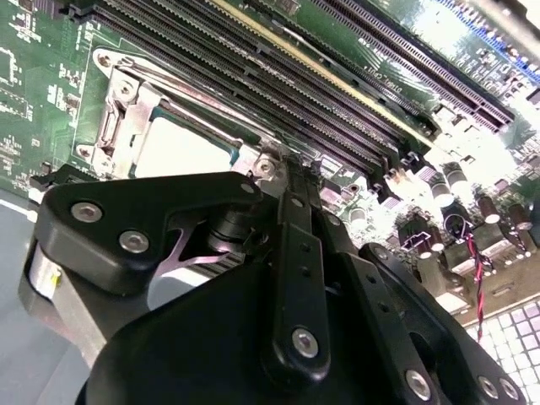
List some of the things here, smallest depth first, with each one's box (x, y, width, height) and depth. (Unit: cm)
green computer motherboard: [0, 0, 540, 243], 15.3 cm
red and black wire: [464, 232, 29, 111], 16.7 cm

